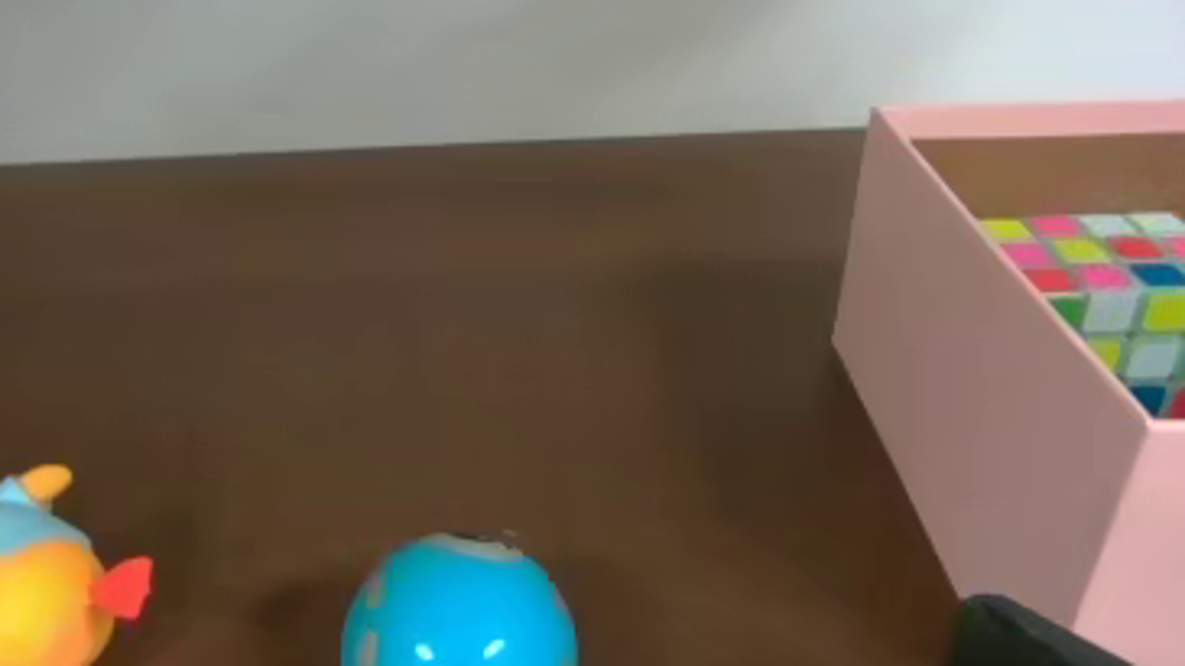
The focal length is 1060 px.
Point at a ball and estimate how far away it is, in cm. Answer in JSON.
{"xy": [456, 625], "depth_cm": 24.4}
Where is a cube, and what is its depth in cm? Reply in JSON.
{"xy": [1128, 271], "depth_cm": 35.5}
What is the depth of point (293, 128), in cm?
61.8
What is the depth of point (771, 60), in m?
0.598
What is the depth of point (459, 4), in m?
0.581
